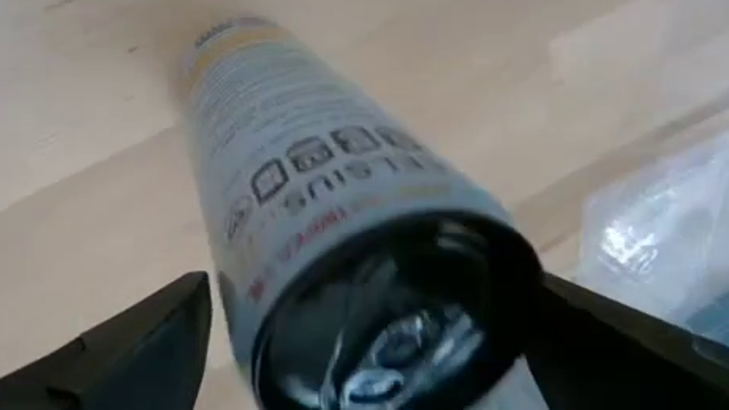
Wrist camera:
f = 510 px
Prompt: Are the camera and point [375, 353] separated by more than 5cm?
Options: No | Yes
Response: Yes

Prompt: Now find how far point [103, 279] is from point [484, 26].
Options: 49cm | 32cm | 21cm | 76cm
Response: 21cm

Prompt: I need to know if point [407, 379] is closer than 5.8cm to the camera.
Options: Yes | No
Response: No

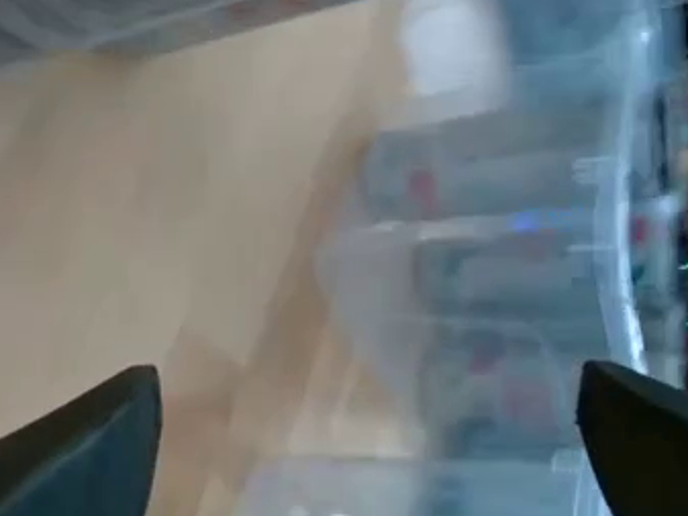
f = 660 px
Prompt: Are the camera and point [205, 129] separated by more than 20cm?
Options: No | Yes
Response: Yes

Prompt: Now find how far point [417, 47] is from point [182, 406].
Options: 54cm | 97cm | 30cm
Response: 30cm

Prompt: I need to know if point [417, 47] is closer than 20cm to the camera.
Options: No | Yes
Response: No

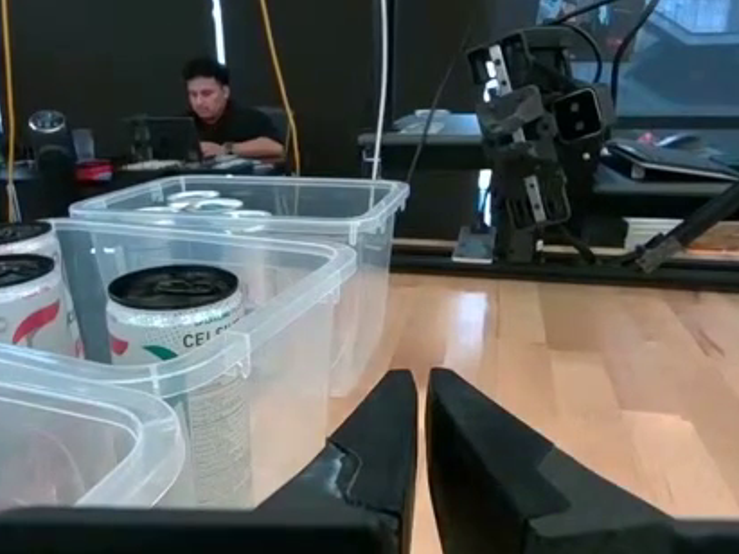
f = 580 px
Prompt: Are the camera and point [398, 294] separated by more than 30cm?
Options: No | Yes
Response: Yes

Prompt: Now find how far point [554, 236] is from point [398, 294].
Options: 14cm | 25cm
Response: 25cm

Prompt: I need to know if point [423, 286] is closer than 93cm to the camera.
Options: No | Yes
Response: Yes

